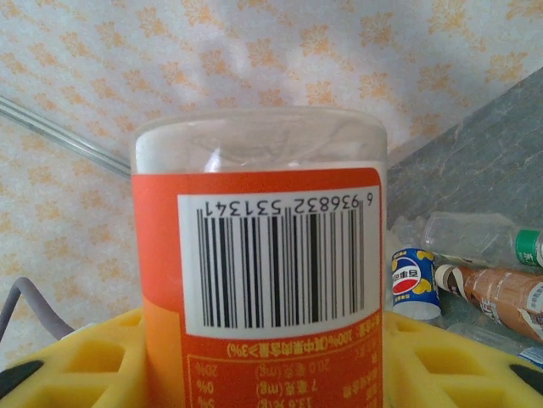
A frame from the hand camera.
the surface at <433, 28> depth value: 47 centimeters
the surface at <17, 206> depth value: 73 centimeters
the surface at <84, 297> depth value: 72 centimeters
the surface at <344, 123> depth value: 6 centimeters
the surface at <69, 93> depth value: 74 centimeters
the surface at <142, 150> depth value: 6 centimeters
